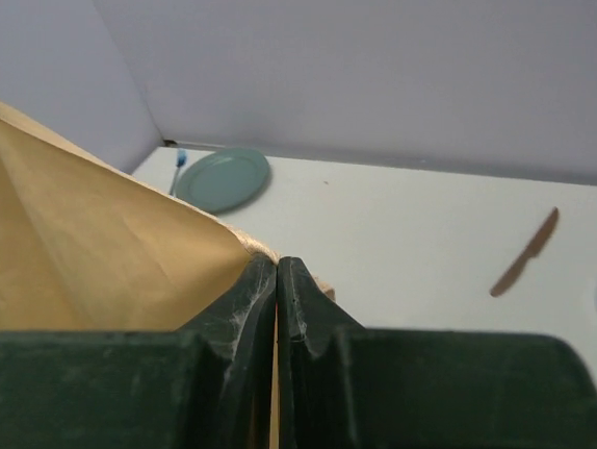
[request] Which one is closer to the lens, the point at column 564, row 114 or the point at column 24, row 71, in this image? Return JSON.
[reply] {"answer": "point at column 564, row 114"}
[request] Which one is closer to the lens, the point at column 165, row 28 or the point at column 292, row 288, in this image? Return JSON.
[reply] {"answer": "point at column 292, row 288"}
[request] Which one is closer to the lens, the point at column 312, row 177 or the point at column 517, row 240, in this image? Return JSON.
[reply] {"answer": "point at column 517, row 240"}
[request] For this image, determine the depth of the point at column 95, row 88. [centimeters] Return JSON.
[reply] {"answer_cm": 92.9}
[request] In the actual world, the point at column 564, row 114 is how far from the point at column 517, row 240? [centimeters] Return JSON.
[reply] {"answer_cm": 22.2}
[request] In the actual world, the point at column 312, row 177 is how far from the point at column 165, row 28? [centimeters] Return JSON.
[reply] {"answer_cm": 45.8}
